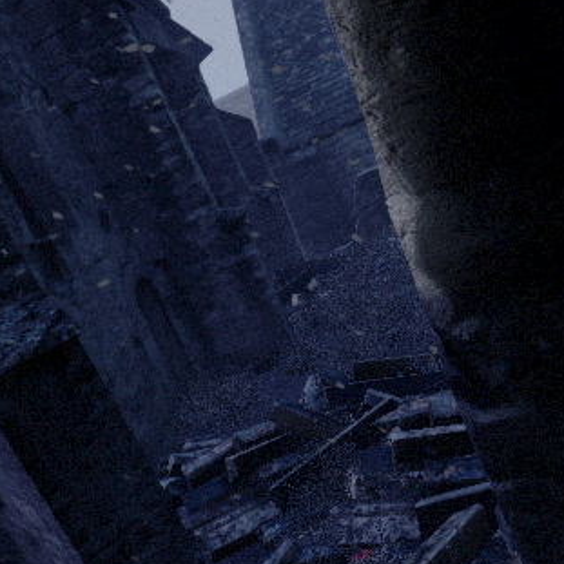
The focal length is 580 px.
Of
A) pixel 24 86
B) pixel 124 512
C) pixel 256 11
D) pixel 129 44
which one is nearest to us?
pixel 124 512

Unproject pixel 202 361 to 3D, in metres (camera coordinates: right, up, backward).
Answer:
(-1.17, -1.20, -8.32)

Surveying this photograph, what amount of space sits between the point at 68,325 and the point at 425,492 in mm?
2388

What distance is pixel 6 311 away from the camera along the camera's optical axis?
312cm

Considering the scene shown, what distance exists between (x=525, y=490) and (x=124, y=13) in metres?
7.72

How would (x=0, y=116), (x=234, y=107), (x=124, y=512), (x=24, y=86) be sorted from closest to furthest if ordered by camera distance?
(x=124, y=512) → (x=0, y=116) → (x=24, y=86) → (x=234, y=107)

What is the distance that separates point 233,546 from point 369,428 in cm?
141

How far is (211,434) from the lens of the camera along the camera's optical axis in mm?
6811

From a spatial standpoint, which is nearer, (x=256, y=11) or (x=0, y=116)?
(x=0, y=116)

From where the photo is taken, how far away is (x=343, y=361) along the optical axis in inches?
257

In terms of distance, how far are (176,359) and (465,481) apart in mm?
5077

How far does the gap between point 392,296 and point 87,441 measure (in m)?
5.48

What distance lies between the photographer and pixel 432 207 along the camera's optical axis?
1.25 m

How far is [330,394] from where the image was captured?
16.4 ft

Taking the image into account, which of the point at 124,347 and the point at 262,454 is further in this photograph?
the point at 124,347

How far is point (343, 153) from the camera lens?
1571 centimetres

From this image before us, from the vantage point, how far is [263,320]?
812 cm

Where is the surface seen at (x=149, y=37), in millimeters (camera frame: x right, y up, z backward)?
(-3109, 5533, -14379)

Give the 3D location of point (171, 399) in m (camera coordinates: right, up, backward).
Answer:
(-1.40, -1.51, -7.11)

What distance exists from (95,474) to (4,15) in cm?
620

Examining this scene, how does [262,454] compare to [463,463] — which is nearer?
[463,463]

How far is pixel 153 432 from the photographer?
20.6 feet

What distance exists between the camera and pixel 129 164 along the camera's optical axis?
7801 millimetres
